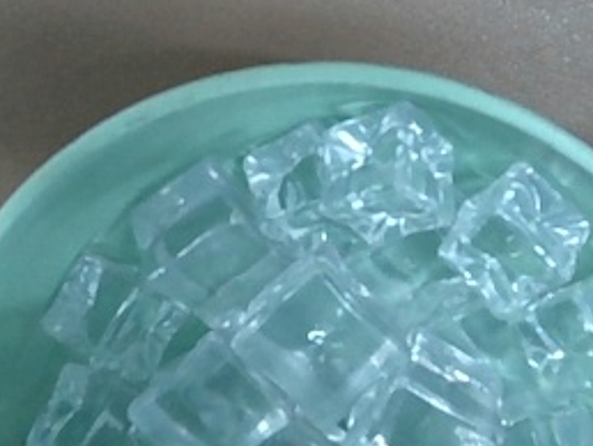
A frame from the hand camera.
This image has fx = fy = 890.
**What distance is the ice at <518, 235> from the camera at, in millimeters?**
152 millimeters

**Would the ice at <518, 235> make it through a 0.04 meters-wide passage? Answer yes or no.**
yes

